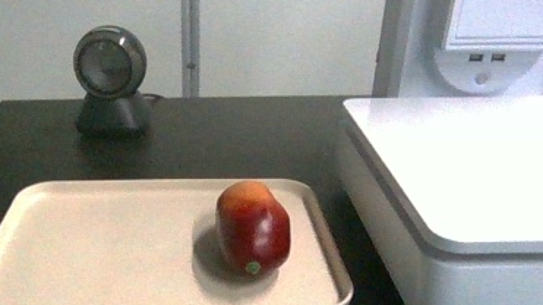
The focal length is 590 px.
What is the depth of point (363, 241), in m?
0.52
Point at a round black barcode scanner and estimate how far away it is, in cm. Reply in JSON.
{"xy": [111, 79], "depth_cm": 74.5}
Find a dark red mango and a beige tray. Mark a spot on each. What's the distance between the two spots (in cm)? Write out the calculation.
Dark red mango: pixel (252, 228), depth ≈ 46.0 cm
Beige tray: pixel (95, 252), depth ≈ 52.2 cm
Offset across the image ≈ 13.4 cm
Depth offset = 52.2 − 46.0 = 6.2 cm
Total distance = √(offset across the image² + depth offset²) = √(13.4² + 6.2²) = 14.8 cm
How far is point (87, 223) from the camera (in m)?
0.57
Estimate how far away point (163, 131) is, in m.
0.78
